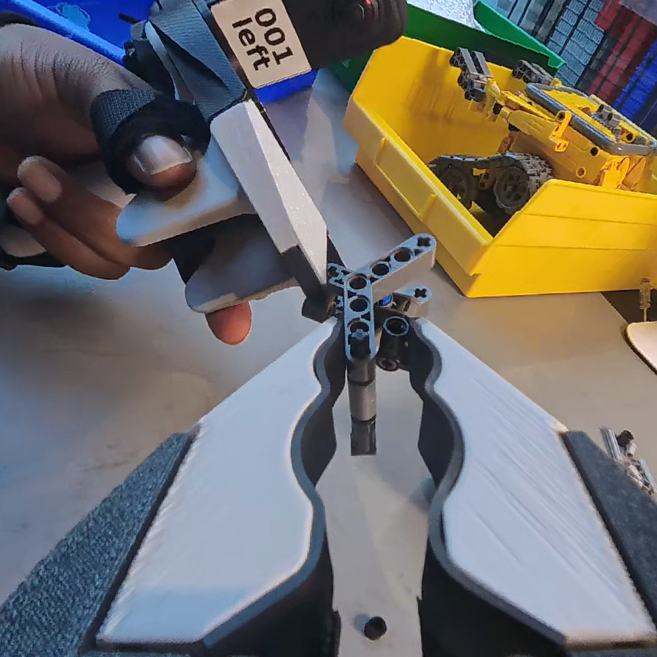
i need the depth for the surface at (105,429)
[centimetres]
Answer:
Approximately 22.3 centimetres
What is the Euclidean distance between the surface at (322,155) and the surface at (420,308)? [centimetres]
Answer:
Approximately 35.8 centimetres
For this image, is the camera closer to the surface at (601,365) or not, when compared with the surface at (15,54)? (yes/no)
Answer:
No
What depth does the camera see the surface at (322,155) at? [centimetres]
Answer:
Approximately 48.7 centimetres
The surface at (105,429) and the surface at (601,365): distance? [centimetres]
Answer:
Approximately 32.9 centimetres
